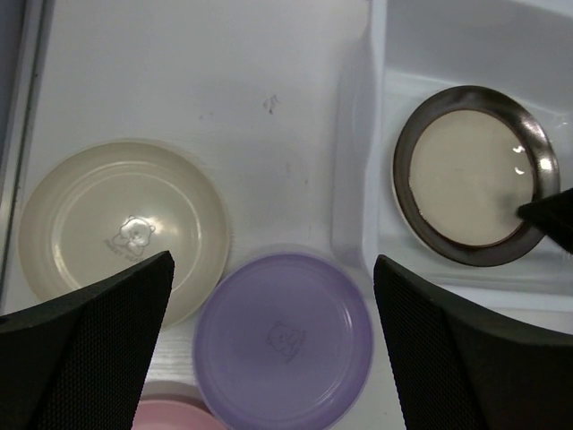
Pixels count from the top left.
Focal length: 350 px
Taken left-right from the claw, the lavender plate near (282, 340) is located 0.2 centimetres to the right.
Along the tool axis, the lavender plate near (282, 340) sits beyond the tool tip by 6.1 centimetres.
